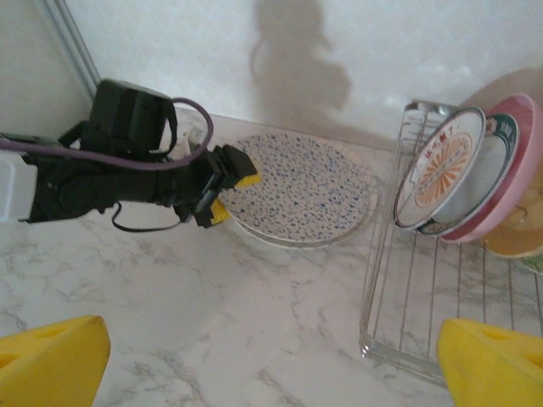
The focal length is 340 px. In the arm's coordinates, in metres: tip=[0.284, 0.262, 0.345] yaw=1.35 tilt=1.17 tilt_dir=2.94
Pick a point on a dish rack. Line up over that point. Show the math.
Dish rack: pixel (422, 281)
Where the gripper would land: below the picture
Gap right in the picture ~ 0.188 m
Gap up in the picture ~ 0.196 m
Picture right, in the arm's axes = (cos(yaw), sin(yaw)) = (cos(1.35), sin(1.35)) = (0.219, 0.976)
Picture up, in the arm's axes = (-sin(yaw), cos(yaw)) = (-0.976, 0.219)
Move = gap right * picture right + gap up * picture up = 0.188 * (0.219, 0.976) + 0.196 * (-0.976, 0.219) = (-0.150, 0.226) m
Target = tip + move = (0.284, 0.262) + (-0.150, 0.226) = (0.134, 0.488) m
Distance to move = sqrt((-0.150)**2 + 0.226**2) = 0.271 m
Lined up before the move (within 0.02 m)? 0.271 >= 0.02, so no
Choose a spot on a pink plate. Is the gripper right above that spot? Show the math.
Pink plate: pixel (519, 105)
Where the gripper would land: below the picture
Gap right in the picture ~ 0.279 m
Gap up in the picture ~ 0.311 m
Picture right, in the arm's axes = (cos(yaw), sin(yaw)) = (cos(1.35), sin(1.35)) = (0.219, 0.976)
Picture up, in the arm's axes = (-sin(yaw), cos(yaw)) = (-0.976, 0.219)
Move = gap right * picture right + gap up * picture up = 0.279 * (0.219, 0.976) + 0.311 * (-0.976, 0.219) = (-0.242, 0.340) m
Target = tip + move = (0.284, 0.262) + (-0.242, 0.340) = (0.042, 0.602) m
Distance to move = sqrt((-0.242)**2 + 0.340**2) = 0.417 m
Lined up (within 0.02 m)? 0.417 >= 0.02, so no
